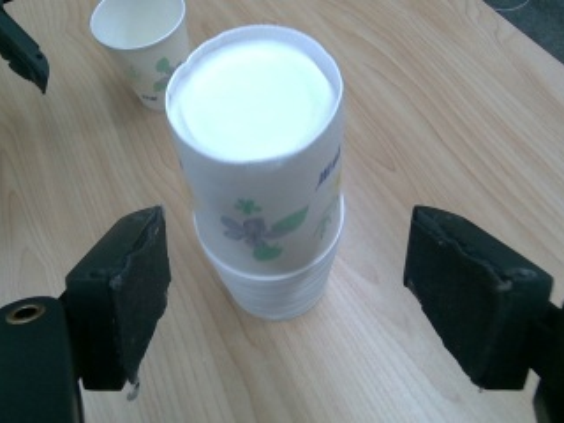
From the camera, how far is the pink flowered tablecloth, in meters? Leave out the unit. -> pink flowered tablecloth not found
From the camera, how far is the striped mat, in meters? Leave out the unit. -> no striped mat visible
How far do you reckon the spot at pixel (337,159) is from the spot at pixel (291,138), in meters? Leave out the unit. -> 0.025
